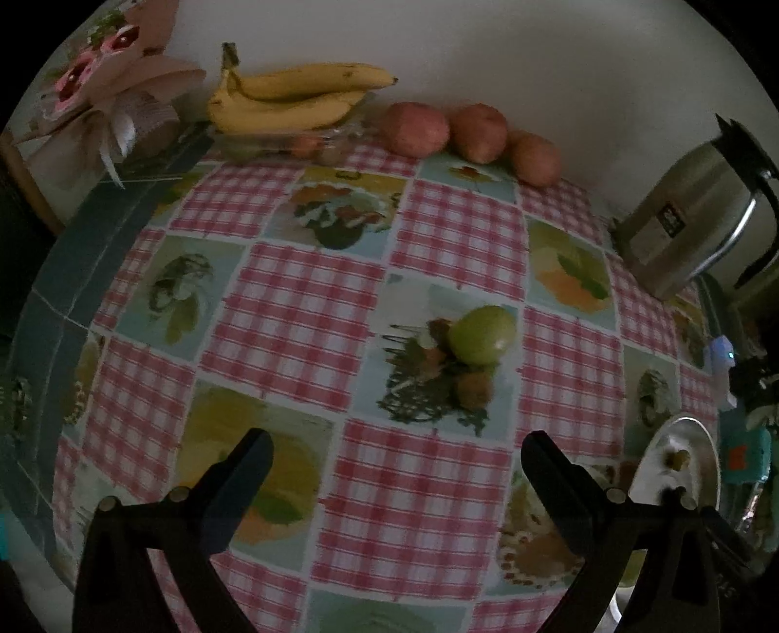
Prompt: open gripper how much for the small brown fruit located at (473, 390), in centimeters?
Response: 2.5 centimeters

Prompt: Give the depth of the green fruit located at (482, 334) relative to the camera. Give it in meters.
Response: 0.194 meters

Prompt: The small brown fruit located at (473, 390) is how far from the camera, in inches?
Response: 7.6 inches

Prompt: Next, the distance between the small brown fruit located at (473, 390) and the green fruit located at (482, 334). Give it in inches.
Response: 1.5 inches

